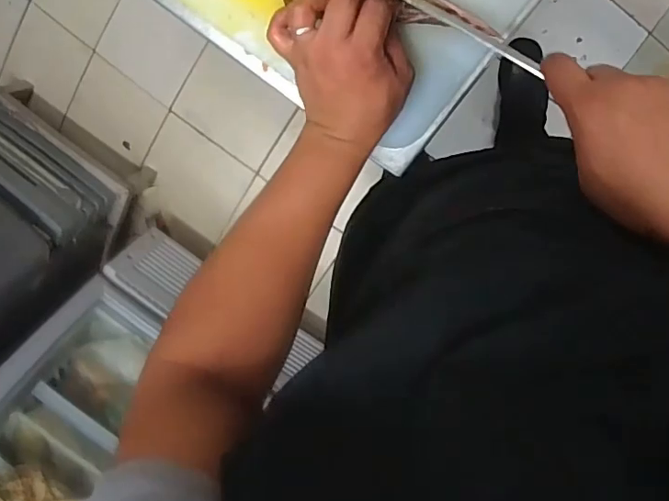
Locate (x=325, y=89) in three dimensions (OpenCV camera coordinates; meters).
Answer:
(-0.009, -0.127, 0.440)

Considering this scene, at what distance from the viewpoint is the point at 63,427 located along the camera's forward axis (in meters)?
0.924

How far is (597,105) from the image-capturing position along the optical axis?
0.965 feet

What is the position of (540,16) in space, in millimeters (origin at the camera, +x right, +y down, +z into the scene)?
(471, -551, 1186)

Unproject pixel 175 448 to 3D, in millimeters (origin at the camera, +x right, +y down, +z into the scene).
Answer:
(-93, 111, 297)

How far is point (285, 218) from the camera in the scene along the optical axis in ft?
1.443

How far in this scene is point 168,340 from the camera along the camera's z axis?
0.395 metres

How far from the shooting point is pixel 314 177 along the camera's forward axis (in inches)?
18.18

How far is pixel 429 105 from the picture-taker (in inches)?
20.14

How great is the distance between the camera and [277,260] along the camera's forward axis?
425mm

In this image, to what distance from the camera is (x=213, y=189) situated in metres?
1.582

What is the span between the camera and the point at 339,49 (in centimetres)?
42.1
